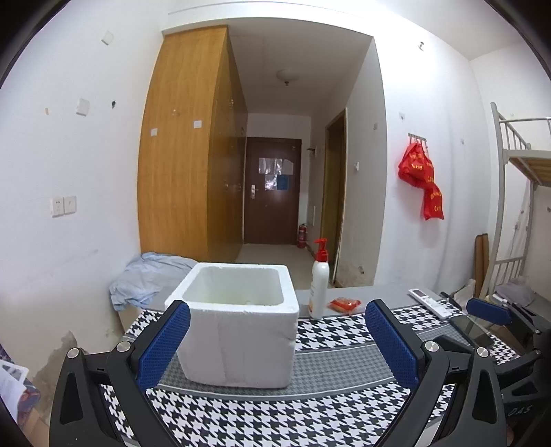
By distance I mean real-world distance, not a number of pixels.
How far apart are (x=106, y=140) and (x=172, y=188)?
0.621 meters

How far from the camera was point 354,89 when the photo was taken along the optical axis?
1677mm

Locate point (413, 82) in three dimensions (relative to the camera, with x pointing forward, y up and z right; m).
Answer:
(1.146, 1.348, 1.166)

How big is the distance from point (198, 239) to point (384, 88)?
184.7 cm

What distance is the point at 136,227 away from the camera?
1382 millimetres

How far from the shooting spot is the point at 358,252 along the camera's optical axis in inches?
71.65

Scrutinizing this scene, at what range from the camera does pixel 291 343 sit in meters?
0.266

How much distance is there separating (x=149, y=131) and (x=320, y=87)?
2.288 meters

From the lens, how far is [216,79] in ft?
3.986

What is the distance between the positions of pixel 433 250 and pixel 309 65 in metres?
2.336

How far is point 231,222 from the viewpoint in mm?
2595

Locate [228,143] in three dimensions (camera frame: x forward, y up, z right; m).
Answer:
(2.026, 1.001, -0.511)

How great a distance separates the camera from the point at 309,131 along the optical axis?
3.687 metres

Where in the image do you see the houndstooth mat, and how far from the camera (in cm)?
[276, 420], 22.4 cm

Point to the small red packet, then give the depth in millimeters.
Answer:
(346, 305), 524 millimeters

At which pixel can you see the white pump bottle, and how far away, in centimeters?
(319,285), 48.1 centimeters

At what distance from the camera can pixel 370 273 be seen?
1.586m

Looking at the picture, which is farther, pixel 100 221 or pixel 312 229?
pixel 312 229

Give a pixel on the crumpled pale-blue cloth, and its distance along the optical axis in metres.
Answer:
(148, 279), 1.143 metres

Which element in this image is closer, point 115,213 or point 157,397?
point 157,397

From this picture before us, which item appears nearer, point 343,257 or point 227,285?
point 227,285

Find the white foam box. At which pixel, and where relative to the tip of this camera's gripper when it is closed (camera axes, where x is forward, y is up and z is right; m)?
(238, 320), offset (0.118, -0.067, -0.049)
